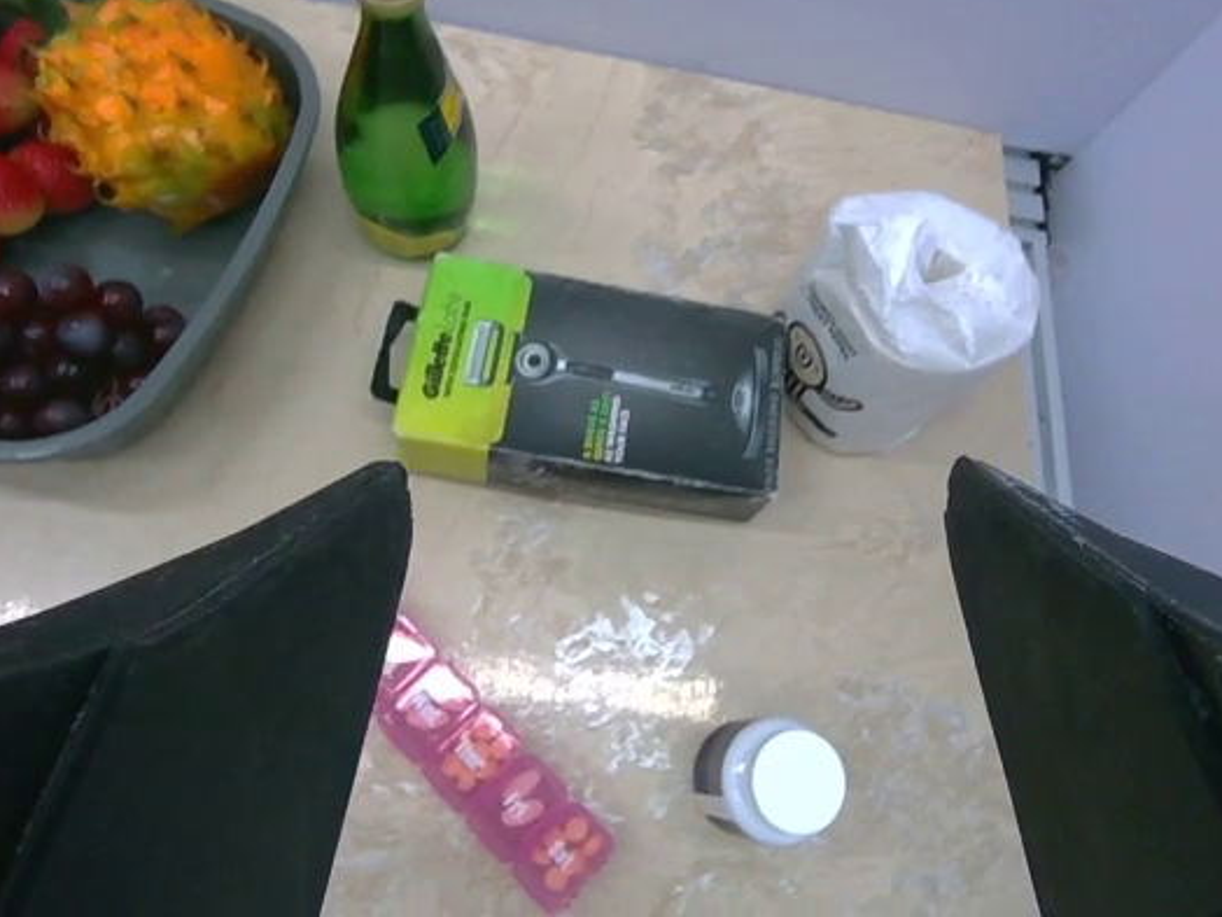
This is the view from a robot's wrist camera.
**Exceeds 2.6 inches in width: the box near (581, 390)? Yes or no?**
yes

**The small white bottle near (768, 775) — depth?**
35.9 centimeters

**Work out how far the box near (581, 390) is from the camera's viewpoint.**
44.1 centimeters

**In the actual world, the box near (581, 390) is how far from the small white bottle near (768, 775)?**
18.9 centimeters

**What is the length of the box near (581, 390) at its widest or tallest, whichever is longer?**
18.1 centimeters

